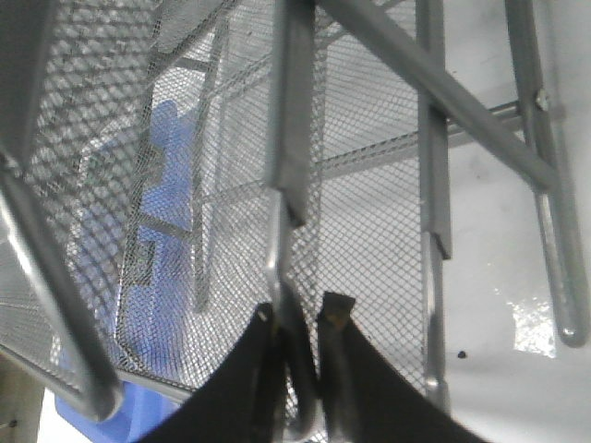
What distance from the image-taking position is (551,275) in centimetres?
17.5

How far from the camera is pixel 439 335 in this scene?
13.9cm

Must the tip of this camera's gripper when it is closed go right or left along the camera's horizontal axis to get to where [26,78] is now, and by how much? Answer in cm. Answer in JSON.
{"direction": "left", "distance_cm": 4.4}

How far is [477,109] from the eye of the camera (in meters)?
0.147

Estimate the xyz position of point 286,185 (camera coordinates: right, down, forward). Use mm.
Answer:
(-1, -6, 103)

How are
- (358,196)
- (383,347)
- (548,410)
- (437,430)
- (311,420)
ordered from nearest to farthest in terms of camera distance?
(437,430) → (311,420) → (548,410) → (383,347) → (358,196)

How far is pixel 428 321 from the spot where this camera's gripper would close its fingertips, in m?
0.046

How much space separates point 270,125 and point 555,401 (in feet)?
0.505

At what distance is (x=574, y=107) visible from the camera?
0.188 m

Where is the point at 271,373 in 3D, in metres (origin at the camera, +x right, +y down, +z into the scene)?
(-0.004, 0.031, 0.087)

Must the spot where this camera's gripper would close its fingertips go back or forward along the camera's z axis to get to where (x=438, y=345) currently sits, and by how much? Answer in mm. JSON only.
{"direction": "forward", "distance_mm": 22}

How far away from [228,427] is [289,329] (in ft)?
0.113

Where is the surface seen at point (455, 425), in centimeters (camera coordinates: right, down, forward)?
(2.3, 3.0, 6.4)

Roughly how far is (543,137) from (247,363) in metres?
0.151

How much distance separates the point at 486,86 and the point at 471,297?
0.326 ft

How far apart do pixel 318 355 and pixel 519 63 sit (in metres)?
0.150

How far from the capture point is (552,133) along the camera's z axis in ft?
0.630

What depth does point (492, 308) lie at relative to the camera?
0.646ft

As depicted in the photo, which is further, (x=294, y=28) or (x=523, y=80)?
(x=523, y=80)

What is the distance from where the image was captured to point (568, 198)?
18.0cm

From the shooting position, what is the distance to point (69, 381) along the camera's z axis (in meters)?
0.123

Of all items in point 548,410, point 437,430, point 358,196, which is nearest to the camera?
point 437,430

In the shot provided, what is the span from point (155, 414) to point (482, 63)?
1.145 ft

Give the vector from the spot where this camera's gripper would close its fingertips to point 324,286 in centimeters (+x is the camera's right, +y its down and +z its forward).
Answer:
(1.6, 1.4, 15.6)

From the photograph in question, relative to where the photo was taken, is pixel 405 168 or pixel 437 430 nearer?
pixel 437 430

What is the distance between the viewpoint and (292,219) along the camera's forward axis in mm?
103

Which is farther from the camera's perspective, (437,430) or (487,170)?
(487,170)
